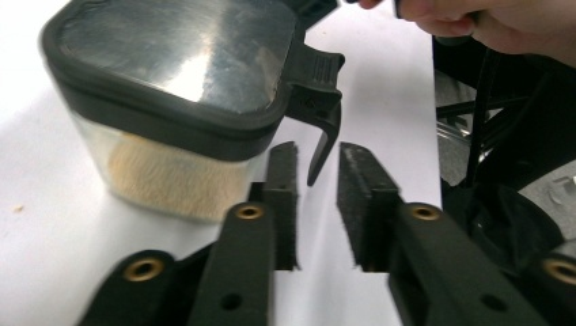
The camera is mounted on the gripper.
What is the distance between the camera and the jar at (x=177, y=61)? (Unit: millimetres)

Close to 91 mm.

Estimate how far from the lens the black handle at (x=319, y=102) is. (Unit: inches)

About 4.5 in.

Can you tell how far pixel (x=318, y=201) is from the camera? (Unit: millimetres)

That's 183 mm.

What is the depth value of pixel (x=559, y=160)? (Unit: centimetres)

Its depth is about 34.5 cm.

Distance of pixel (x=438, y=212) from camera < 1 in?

no

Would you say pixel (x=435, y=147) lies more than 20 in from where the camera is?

no

